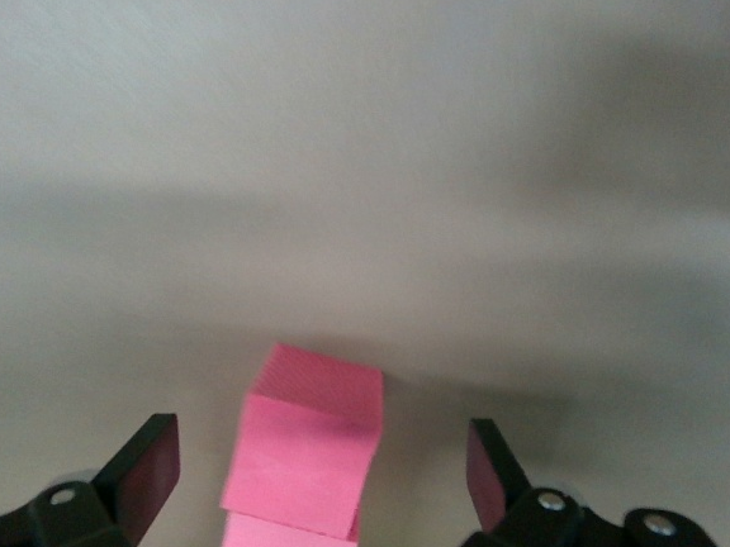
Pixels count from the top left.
What would you say the width of the pink block at (309,432) is?
[A] 24.9 centimeters [B] 15.3 centimeters [C] 9.4 centimeters [D] 5.8 centimeters
D
how far away is the pink block at (309,432) from the camera in this shot
[A] 2.0 centimeters [B] 9.6 centimeters [C] 4.4 centimeters [D] 21.1 centimeters
D
